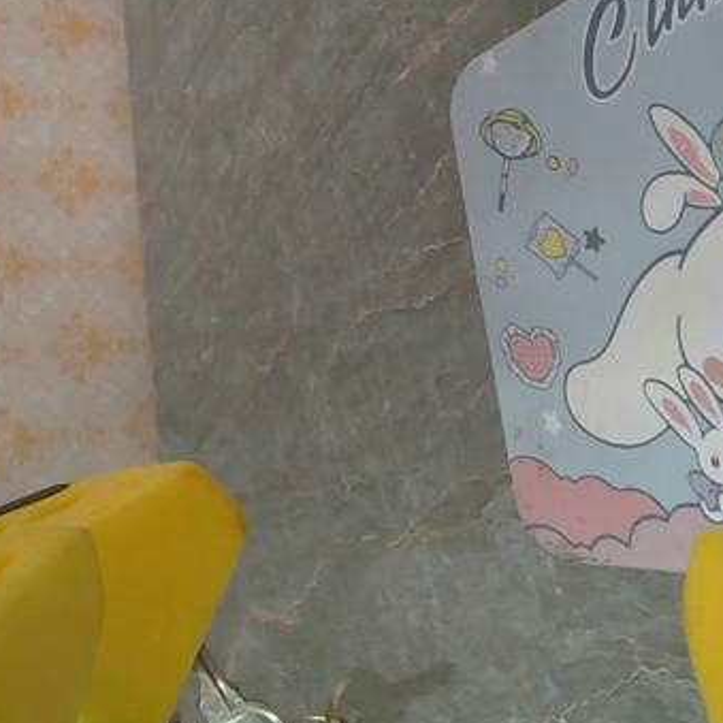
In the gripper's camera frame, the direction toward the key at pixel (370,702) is down.
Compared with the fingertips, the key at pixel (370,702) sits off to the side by 1.0 cm to the left.
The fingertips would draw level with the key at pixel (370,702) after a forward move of 20.0 cm.
